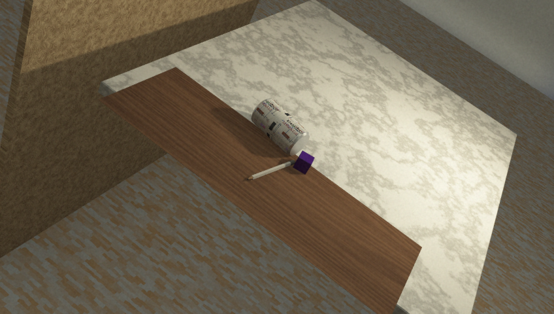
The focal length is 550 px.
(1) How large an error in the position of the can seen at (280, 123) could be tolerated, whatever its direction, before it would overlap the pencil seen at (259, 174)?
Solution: 1.2 cm.
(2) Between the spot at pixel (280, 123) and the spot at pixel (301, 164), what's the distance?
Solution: 9.6 cm.
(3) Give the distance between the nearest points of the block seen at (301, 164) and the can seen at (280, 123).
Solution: 1.2 cm.
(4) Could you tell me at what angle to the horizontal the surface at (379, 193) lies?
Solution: 0 degrees.
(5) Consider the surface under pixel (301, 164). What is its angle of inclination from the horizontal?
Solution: 90 degrees.
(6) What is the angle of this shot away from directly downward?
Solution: 55 degrees.
